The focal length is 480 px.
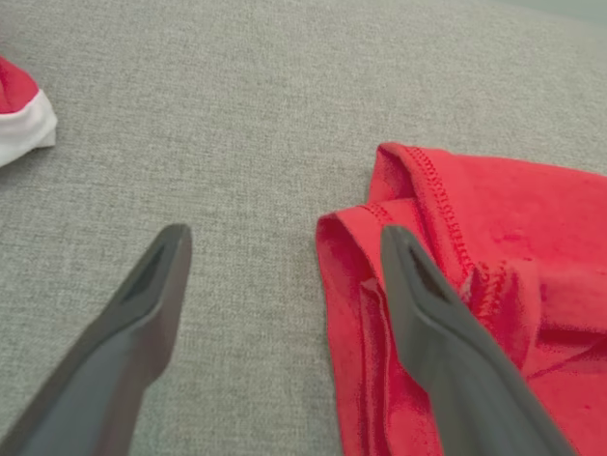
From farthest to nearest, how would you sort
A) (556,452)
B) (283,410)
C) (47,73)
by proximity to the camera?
1. (47,73)
2. (283,410)
3. (556,452)

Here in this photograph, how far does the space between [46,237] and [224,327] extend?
0.065 meters

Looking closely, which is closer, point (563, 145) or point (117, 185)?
point (117, 185)

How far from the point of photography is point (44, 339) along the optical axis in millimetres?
129

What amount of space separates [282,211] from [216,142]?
4.1 centimetres

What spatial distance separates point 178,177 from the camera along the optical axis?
0.564 feet

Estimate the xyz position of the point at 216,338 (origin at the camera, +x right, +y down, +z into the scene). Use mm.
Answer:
(-26, 33, 141)

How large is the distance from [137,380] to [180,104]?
14.5cm

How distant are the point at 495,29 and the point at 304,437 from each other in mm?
281

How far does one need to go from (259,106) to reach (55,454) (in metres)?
0.170

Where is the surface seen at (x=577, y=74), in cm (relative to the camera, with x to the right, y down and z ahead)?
(16.4, -9.2, 28.8)

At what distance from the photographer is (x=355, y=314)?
14.9 centimetres

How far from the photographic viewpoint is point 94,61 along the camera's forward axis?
202 millimetres

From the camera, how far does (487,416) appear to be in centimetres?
7.0

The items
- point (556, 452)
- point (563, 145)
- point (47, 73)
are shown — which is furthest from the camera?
point (563, 145)

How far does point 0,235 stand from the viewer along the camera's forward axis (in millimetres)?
143

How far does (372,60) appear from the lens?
0.825 feet

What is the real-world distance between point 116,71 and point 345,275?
136 mm

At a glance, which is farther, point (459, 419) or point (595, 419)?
point (595, 419)

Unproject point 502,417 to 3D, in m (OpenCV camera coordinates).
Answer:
(0.028, 0.027, 0.069)

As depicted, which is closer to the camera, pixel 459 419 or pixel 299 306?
pixel 459 419

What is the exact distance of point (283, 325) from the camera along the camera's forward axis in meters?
0.148

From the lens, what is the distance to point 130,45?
8.40 inches
